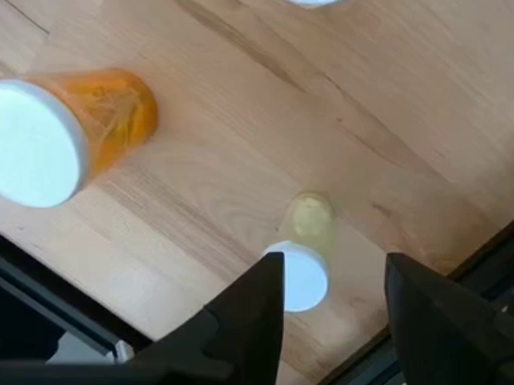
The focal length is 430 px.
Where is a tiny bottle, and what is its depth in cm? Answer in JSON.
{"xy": [300, 264], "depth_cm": 15.1}
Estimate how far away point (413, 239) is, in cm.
21.2
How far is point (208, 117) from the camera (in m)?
0.200
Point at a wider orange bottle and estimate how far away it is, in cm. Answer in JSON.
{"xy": [49, 135], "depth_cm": 13.9}
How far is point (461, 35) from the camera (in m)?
0.174
